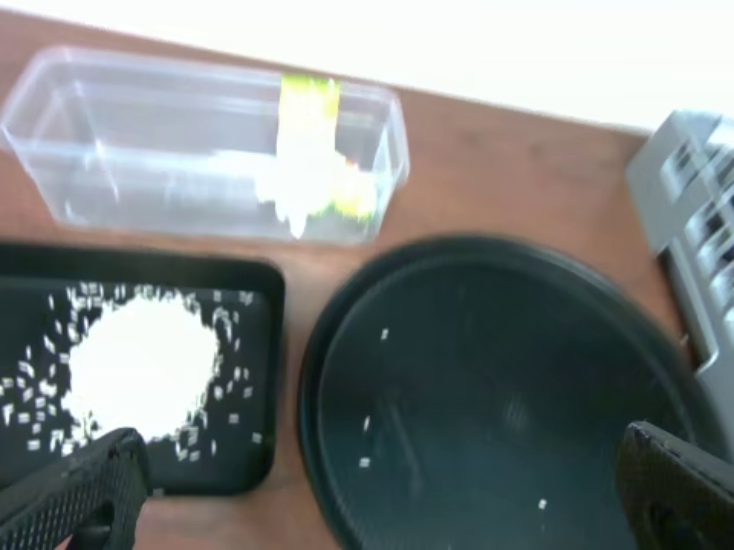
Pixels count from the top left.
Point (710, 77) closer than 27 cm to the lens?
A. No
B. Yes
A
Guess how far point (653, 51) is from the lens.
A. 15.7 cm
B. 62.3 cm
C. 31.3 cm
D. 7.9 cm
B
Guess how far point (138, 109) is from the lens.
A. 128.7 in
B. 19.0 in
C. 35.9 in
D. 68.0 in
B
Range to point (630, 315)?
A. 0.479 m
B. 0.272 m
A
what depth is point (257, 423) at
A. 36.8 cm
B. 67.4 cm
A
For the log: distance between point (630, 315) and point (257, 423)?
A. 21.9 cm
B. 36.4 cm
B
